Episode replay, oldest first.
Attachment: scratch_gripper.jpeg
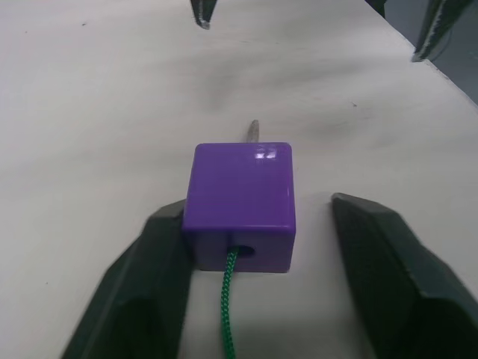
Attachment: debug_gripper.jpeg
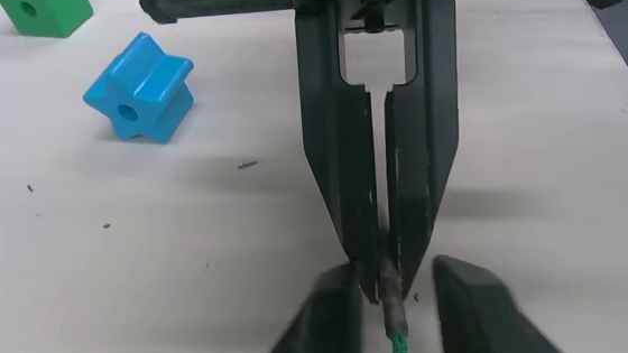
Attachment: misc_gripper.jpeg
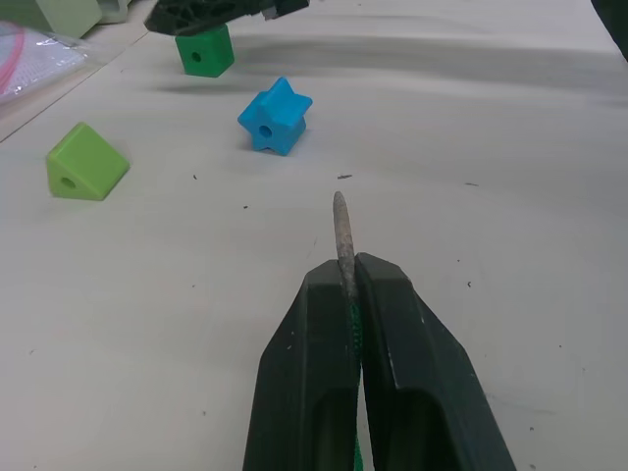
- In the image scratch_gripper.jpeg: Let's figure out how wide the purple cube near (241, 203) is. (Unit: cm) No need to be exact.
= 3
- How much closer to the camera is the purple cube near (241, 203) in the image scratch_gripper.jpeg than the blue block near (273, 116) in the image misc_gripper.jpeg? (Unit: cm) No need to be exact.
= 12
